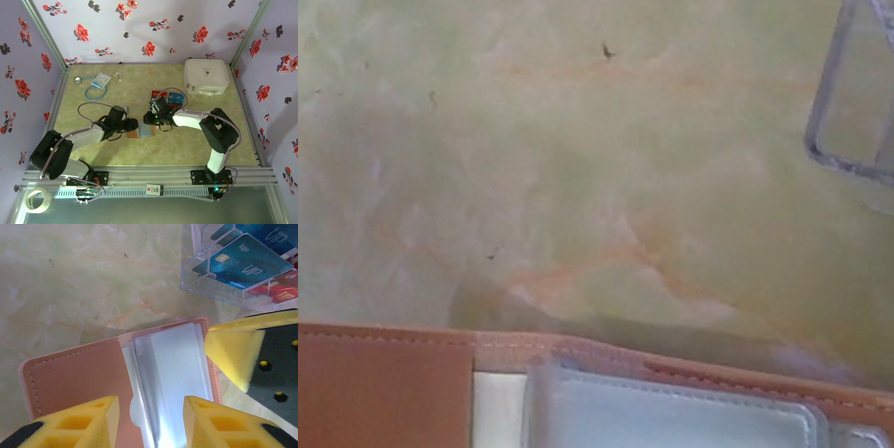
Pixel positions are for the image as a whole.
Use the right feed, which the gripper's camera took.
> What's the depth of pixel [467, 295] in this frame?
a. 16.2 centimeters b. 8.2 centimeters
a
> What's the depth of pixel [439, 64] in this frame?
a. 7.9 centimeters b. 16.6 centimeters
b
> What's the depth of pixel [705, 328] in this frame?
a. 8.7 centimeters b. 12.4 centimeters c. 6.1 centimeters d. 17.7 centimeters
b
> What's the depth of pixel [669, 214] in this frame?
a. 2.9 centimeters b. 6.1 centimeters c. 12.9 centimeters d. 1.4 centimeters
c
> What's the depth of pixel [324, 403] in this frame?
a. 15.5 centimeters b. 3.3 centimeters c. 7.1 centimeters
a
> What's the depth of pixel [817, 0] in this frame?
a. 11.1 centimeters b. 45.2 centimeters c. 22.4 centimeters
a
